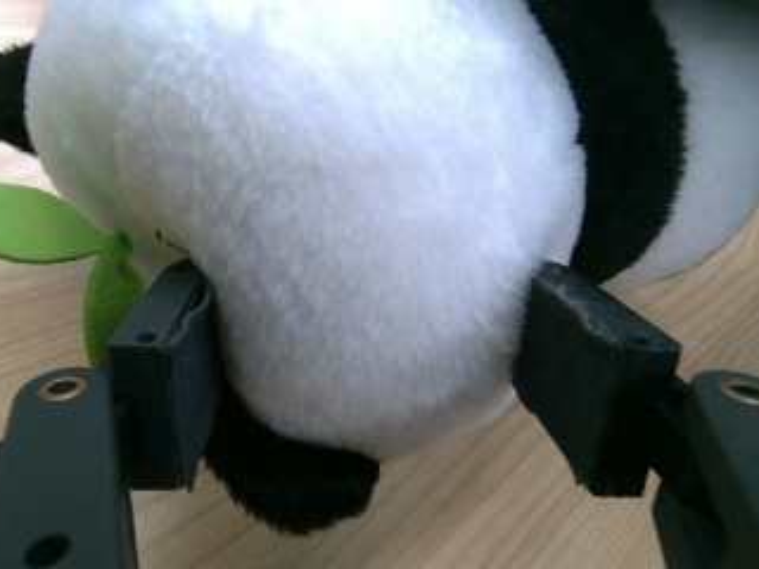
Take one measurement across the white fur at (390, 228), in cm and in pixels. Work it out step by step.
Actual size: about 9.7 cm
Edge pixels: (112, 228), (575, 228)
Size in pixels = 575 - 112 = 463 px
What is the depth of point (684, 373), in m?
0.212
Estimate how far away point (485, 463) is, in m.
0.162
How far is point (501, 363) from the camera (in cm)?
8.9
